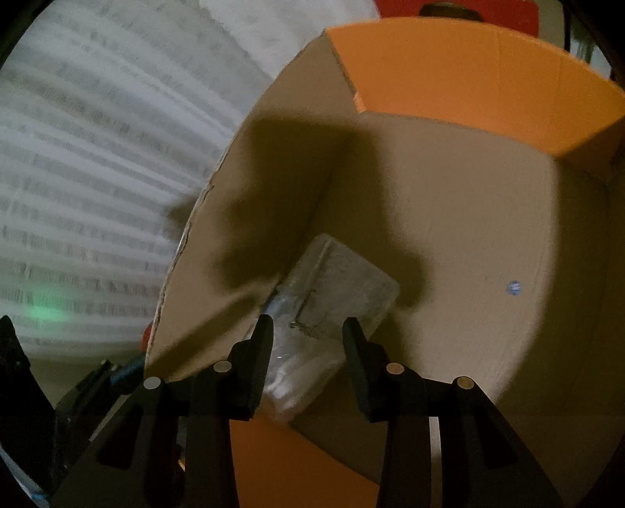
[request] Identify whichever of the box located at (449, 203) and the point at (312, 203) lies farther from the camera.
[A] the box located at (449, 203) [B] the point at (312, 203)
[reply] B
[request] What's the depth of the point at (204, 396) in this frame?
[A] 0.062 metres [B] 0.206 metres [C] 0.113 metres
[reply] A
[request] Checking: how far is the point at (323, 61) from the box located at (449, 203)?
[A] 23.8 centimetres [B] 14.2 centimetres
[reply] B
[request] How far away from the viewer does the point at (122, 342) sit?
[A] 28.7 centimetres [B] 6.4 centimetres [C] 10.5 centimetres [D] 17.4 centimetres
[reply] A
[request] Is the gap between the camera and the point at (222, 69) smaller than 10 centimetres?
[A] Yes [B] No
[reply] B
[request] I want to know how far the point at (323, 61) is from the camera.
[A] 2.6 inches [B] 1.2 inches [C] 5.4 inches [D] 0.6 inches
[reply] C
